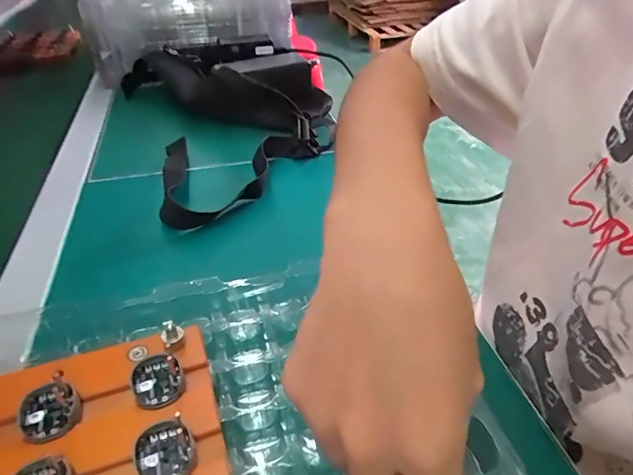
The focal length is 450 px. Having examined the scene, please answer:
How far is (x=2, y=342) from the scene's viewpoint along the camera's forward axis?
0.29 m

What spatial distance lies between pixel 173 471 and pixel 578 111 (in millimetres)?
263

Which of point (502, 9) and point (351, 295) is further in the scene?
point (502, 9)

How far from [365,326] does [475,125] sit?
21.5 centimetres

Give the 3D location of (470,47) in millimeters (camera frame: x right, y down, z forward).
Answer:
(99, -122, 291)

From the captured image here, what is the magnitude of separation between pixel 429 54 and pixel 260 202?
0.672 ft

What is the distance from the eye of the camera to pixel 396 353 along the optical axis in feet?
0.55

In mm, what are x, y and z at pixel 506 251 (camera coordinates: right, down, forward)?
(123, 9, 294)

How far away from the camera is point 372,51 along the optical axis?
272.7 centimetres

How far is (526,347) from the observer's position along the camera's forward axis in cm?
27.2

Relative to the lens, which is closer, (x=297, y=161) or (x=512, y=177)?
(x=512, y=177)

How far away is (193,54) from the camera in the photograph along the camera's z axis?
2.118ft

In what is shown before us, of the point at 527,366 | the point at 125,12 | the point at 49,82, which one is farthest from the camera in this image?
the point at 49,82

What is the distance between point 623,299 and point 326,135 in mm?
377

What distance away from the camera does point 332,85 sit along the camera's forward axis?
1.74 m

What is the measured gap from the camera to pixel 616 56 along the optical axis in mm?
216

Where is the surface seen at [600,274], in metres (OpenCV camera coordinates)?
(0.135, 0.018, 0.216)

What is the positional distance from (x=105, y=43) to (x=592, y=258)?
630mm

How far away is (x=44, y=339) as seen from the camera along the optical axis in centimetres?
29.6

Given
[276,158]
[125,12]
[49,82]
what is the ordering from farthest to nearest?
[49,82] → [125,12] → [276,158]

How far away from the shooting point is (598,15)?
220 mm

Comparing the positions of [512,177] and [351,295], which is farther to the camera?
[512,177]

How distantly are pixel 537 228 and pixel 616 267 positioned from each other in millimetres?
63
